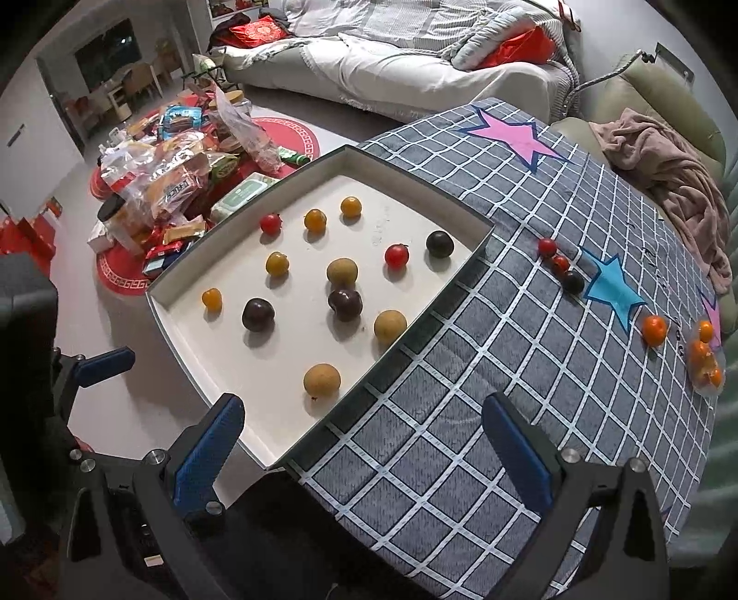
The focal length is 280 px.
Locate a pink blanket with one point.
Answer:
[669, 171]

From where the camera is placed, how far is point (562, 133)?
559mm

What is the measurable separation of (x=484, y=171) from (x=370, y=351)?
0.306 meters

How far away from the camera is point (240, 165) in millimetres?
633

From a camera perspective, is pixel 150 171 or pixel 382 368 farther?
pixel 150 171

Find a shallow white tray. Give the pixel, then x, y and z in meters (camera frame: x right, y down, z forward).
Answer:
(203, 369), at (-0.141, 0.048, 0.222)

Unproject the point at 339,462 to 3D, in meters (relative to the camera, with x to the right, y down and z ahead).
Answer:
(-0.017, 0.110, 0.193)

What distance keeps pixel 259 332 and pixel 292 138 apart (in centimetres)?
74.0

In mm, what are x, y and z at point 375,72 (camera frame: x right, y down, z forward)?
(60, -1082, 920)

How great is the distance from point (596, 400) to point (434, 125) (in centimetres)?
46.2

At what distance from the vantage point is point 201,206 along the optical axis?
0.516 meters

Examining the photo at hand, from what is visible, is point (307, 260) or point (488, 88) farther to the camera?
point (488, 88)

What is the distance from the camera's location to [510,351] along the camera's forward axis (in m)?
0.227

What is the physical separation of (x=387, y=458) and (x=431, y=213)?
245mm

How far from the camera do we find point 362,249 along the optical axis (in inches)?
10.70

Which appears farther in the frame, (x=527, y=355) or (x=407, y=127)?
(x=407, y=127)

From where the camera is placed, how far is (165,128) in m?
0.540

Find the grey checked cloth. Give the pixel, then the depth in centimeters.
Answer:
[461,393], 21.4 centimeters

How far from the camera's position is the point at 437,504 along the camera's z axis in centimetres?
17.6

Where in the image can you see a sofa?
[392,60]

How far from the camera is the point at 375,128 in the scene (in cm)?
127.4
